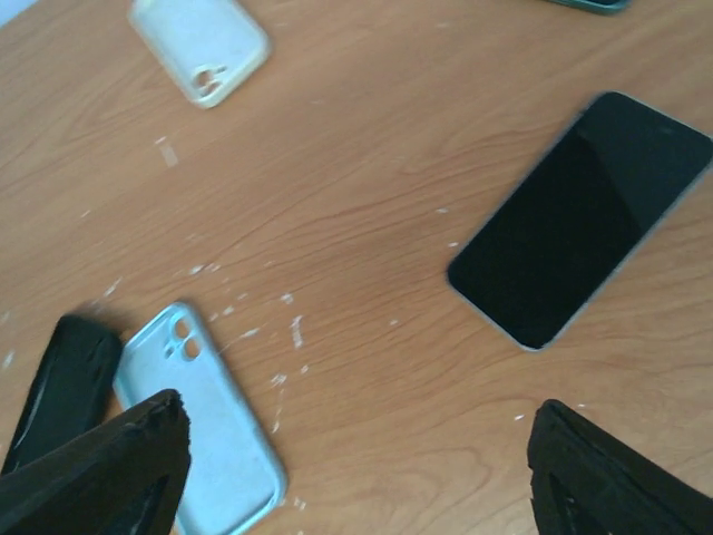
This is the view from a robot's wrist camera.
(1) Does the surface at (x=234, y=114) sit beyond the 0.2 m mark from the camera? Format: JSON
Solution: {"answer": true}
(2) The surface at (x=192, y=394) is less than 0.22 m from camera, true? Format: JSON
Solution: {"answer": false}
(3) Estimate the distance between the camera and the surface at (x=215, y=158). I need it in metres. Format: JSON
Solution: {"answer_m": 0.339}
(4) Give the depth of the surface at (x=582, y=217) relative to the camera. I need it in metres. Format: JSON
Solution: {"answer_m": 0.237}
(5) Has the surface at (x=491, y=406) got more than 0.1 m of space between it and the camera? Format: JSON
Solution: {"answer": true}
(6) In three-dimensional space, how far apart are the surface at (x=192, y=394) and the surface at (x=491, y=406)? I need it in metres. Format: JSON
Solution: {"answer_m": 0.193}
(7) does the surface at (x=545, y=381) sit further than 0.6 m away from the lens
Format: JSON
Solution: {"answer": false}
(8) Tell me the distance between the camera and the surface at (x=695, y=307). I need it in metres. Format: JSON
Solution: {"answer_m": 0.219}
